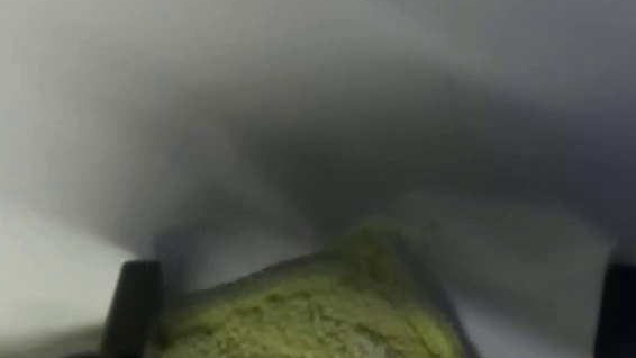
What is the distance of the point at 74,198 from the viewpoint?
155mm

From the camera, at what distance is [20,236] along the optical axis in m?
0.157

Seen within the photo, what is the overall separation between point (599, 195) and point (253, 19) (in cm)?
7.1

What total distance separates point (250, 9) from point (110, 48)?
27 millimetres

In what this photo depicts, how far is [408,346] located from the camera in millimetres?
163

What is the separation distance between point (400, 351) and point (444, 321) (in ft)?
0.034

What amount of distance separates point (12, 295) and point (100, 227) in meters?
0.024

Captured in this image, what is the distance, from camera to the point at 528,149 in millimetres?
155

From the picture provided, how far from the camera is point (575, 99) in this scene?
0.501 ft

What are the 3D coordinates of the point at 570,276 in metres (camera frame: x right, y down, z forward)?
(0.047, 0.018, 0.161)

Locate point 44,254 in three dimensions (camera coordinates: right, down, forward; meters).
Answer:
(-0.054, 0.015, 0.158)

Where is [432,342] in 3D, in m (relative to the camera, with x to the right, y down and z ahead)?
(0.022, 0.032, 0.163)

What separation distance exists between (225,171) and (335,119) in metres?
0.023

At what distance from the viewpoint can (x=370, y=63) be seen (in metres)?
0.150

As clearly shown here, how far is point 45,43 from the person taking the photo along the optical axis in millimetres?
147

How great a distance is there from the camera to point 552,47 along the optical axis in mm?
150

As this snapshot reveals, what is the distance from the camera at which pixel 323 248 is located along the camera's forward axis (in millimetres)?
159
